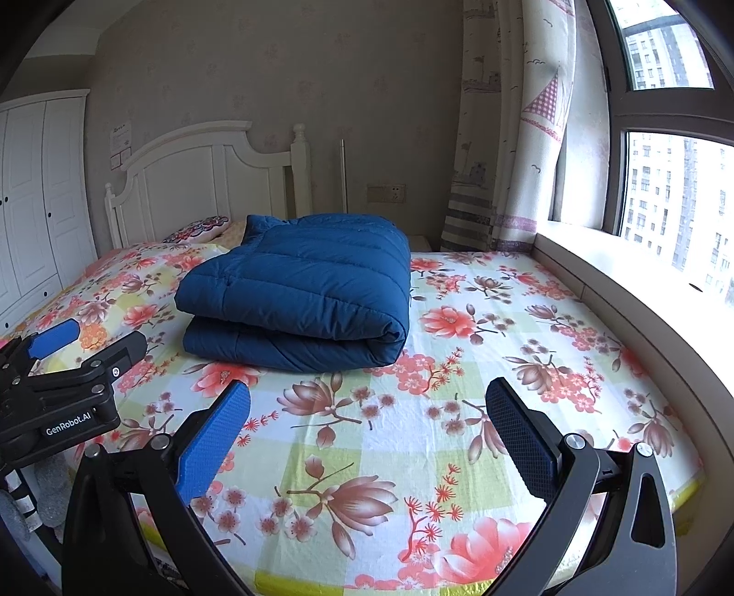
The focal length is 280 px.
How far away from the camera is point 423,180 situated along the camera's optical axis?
1178 millimetres

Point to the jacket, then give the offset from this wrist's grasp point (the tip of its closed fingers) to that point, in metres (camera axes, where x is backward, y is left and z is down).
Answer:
(298, 293), offset (-0.139, 0.069, -0.046)

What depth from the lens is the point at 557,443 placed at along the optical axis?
0.063 meters

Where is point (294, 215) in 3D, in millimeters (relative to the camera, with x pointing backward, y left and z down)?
(-1260, 352, -418)

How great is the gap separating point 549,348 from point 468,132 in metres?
0.858

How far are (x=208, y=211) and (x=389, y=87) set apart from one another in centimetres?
108.8

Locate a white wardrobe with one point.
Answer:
[32,192]

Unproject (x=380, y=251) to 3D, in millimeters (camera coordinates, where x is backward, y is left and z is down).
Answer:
(-340, -15, -63)

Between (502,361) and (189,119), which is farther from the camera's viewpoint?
(189,119)

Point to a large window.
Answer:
[670, 192]

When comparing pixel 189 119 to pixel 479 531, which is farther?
pixel 189 119

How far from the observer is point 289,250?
1.052 ft

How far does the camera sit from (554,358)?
31.1 centimetres

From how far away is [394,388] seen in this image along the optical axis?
0.288 meters

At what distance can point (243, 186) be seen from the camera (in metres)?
1.199

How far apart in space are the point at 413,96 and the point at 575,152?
0.733 meters

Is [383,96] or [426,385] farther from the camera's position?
[383,96]

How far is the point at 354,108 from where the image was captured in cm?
103.3

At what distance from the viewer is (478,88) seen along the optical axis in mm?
738

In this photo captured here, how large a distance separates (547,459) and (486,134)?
1.026 metres

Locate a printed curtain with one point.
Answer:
[509,137]
